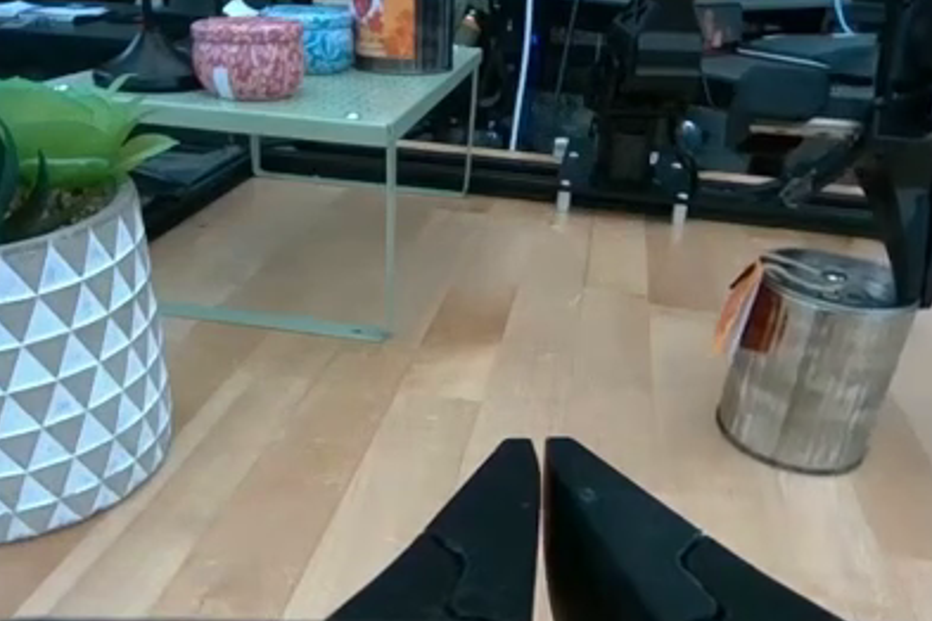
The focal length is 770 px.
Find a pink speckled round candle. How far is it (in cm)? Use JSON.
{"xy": [247, 48], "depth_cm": 41.5}
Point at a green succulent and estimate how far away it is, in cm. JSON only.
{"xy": [72, 124], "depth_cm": 27.4}
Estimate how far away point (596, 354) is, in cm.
46.7
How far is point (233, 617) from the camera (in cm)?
27.5
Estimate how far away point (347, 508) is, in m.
0.331
